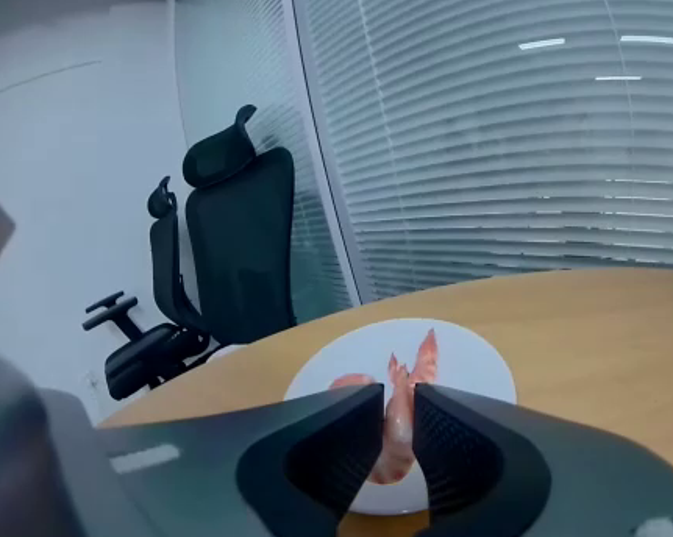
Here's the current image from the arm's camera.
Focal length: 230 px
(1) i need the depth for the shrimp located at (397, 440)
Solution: About 9.1 cm.
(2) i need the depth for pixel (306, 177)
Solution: About 57.9 cm.
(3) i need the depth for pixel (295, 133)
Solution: About 54.6 cm.
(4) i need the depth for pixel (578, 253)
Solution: About 21.3 cm.
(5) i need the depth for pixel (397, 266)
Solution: About 48.7 cm.
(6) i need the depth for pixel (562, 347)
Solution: About 11.6 cm.
